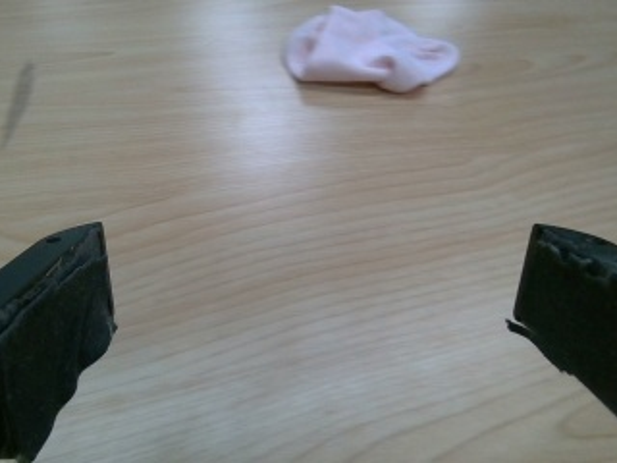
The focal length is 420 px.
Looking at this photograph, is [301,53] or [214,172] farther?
[301,53]

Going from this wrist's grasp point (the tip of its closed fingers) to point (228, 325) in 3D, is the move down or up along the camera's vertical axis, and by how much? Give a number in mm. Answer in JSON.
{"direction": "down", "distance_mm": 27}

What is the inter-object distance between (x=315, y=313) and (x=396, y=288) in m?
0.04

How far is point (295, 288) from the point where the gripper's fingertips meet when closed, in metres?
0.05

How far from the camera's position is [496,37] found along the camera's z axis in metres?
0.35

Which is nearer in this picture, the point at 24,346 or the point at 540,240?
the point at 24,346

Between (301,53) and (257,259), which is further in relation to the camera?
(301,53)

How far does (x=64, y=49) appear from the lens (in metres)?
0.26

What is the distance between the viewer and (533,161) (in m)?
0.24

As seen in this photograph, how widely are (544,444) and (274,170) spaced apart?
15.1cm

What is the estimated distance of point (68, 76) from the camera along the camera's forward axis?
0.796 feet

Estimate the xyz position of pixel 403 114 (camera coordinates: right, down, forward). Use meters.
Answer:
(0.056, -0.070, 0.256)

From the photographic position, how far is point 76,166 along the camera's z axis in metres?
0.19

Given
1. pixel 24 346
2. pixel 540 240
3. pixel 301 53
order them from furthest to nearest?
pixel 301 53 → pixel 540 240 → pixel 24 346

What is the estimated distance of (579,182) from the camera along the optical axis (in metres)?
0.23

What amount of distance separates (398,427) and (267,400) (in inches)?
1.68

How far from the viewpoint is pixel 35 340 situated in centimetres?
6.1

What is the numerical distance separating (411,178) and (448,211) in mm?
26

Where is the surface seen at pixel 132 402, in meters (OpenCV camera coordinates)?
(-0.056, 0.055, 0.128)

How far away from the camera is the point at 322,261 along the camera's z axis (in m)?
0.18

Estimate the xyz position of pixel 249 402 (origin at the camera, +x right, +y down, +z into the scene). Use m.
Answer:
(-0.019, 0.055, 0.134)

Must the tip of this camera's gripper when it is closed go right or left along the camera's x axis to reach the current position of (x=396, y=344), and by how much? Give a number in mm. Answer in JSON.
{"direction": "right", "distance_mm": 33}

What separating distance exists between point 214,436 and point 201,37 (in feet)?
0.87

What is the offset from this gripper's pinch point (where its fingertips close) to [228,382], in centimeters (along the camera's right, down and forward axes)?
(-2.6, 4.3, 2.3)

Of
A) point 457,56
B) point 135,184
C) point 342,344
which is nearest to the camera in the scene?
point 342,344

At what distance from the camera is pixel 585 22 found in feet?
1.27

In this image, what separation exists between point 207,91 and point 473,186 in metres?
0.16
